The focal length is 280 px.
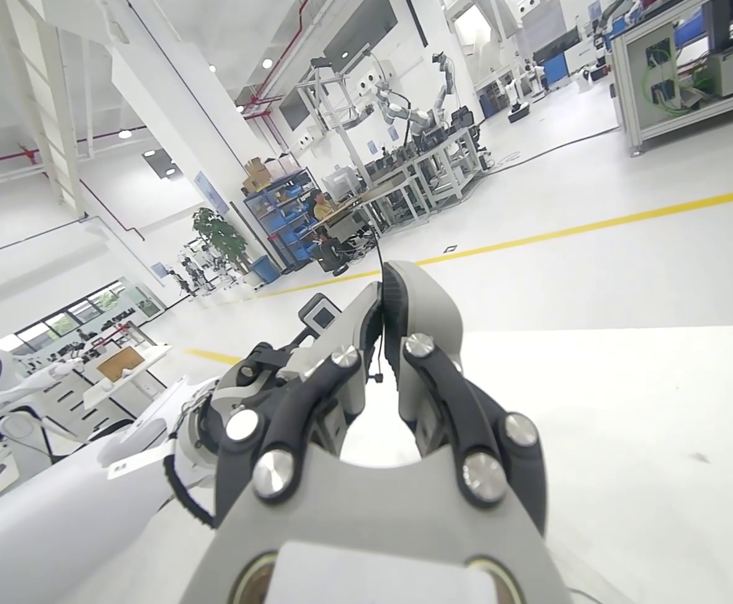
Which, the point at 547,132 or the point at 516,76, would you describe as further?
the point at 516,76

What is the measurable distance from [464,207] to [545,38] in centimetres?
430.5

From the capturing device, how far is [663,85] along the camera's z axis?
183.2 cm

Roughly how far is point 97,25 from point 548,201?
624.1 centimetres

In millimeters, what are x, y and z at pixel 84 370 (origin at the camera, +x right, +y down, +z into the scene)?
(-2386, 564, 2560)

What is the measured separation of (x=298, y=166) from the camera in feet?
17.268

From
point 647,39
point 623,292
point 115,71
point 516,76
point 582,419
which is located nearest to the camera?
point 582,419

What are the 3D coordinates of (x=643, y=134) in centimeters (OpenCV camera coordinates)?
(227.4, -137.6, 201.6)

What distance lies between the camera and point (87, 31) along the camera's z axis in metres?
3.636

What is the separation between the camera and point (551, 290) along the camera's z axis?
152.3cm

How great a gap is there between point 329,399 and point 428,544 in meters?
0.038

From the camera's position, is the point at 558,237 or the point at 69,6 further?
the point at 69,6

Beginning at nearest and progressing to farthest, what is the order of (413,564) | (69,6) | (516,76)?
(413,564), (69,6), (516,76)

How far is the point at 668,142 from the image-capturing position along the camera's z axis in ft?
6.525

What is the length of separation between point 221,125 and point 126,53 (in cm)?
136.3

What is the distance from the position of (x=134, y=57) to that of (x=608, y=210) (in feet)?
20.638

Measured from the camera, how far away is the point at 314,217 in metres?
4.899

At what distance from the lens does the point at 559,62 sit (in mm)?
4570

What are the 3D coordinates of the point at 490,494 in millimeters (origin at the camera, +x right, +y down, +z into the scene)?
(25, 38, 57)

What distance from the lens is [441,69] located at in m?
3.495

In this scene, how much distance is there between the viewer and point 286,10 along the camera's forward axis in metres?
4.950

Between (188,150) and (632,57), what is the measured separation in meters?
5.712

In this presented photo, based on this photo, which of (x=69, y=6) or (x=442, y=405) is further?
(x=69, y=6)
